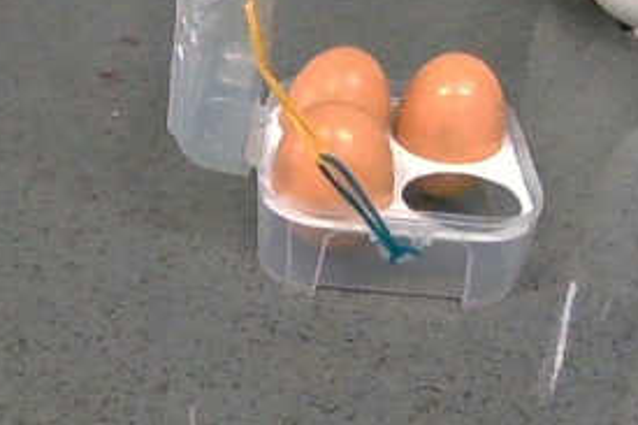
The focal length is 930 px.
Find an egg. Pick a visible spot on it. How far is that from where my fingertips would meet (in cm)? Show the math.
Where the fingertips would meet: at (320, 399), depth ≈ 10.2 cm
Egg: at (342, 73), depth ≈ 35.2 cm
Forward = object depth − fingertip depth = 35.2 − 10.2 = 25.0 cm
Right of the fingertips ≈ 3.0 cm
Down from the fingertips ≈ -7.1 cm
Total distance = √(forward² + right² + down²) = √(25.0² + 3.0² + (-7.1)²) = 26.2 cm
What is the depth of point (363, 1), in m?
0.590
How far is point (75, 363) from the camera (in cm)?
29.8
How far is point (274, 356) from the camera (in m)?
0.305
